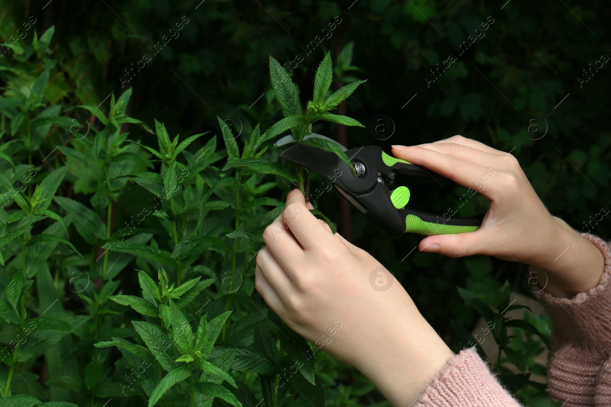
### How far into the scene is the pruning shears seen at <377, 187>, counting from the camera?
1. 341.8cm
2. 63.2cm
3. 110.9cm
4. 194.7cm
2

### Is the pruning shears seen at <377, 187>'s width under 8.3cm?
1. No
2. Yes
2

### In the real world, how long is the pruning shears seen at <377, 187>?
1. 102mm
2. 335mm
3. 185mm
3

